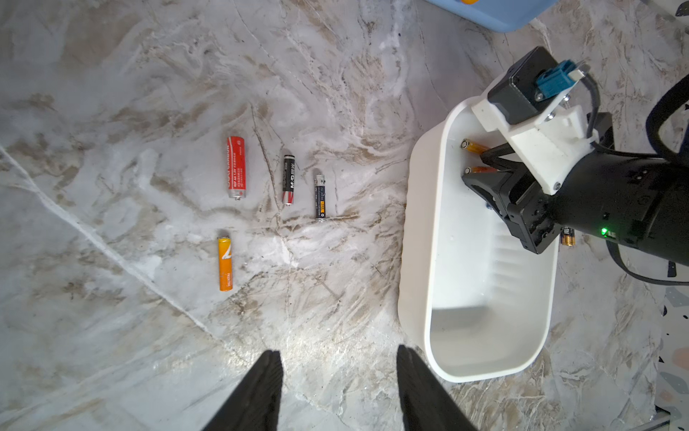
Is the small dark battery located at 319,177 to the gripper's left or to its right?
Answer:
left
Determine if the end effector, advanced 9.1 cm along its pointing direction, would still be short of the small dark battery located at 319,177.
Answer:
yep
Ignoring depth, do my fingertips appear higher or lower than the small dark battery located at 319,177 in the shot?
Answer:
lower
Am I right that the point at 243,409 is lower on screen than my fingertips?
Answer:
yep
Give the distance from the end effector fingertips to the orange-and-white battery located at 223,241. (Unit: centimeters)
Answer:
15.3 cm
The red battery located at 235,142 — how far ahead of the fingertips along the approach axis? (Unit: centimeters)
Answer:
14.7 cm
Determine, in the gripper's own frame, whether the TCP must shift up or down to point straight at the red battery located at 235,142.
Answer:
up
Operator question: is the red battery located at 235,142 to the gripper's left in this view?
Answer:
yep
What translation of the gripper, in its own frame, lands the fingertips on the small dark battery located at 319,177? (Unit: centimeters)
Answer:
left: 2.0 cm / up: 2.1 cm / forward: 16.5 cm
